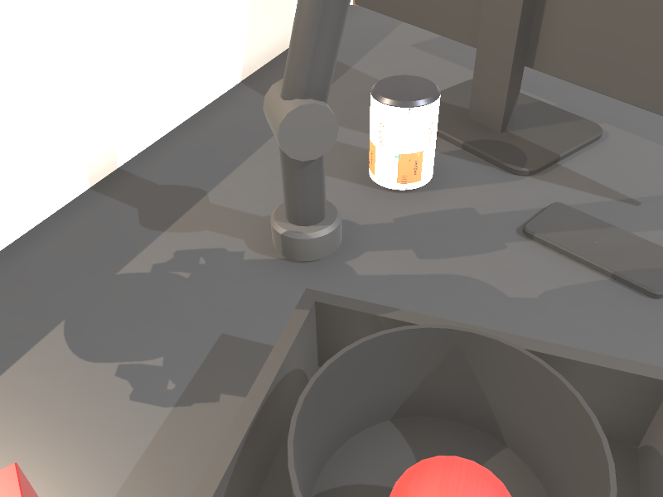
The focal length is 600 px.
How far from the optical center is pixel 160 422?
17.70 inches

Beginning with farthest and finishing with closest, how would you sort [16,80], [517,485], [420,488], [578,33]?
[578,33] → [16,80] → [517,485] → [420,488]

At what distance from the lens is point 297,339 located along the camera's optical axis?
415 millimetres

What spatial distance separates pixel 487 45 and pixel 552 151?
5.85 inches

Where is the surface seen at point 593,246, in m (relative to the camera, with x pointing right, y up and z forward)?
(0.255, 0.002, 0.585)

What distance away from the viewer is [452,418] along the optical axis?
435 millimetres

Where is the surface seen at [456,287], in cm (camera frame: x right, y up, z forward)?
(11.5, -3.6, 55.6)

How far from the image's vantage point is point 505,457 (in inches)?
16.24

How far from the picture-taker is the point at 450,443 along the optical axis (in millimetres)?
422

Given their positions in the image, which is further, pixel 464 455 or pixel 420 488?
pixel 464 455

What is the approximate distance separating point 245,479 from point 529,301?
30.1 cm

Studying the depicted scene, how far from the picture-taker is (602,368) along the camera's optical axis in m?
0.387

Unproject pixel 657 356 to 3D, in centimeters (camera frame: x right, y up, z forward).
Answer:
(26.4, -8.8, 48.8)

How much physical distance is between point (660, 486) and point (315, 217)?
34.7 cm

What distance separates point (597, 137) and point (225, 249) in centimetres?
48.6

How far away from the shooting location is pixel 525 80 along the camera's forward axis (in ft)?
2.970

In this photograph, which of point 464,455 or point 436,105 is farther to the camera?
point 436,105

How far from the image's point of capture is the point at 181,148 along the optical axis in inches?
30.30

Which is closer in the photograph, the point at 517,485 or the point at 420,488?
the point at 420,488

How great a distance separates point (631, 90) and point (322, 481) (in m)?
0.509

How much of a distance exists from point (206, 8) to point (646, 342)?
66.4 centimetres

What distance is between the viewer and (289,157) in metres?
0.533

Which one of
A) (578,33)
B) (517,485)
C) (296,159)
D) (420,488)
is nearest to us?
(420,488)
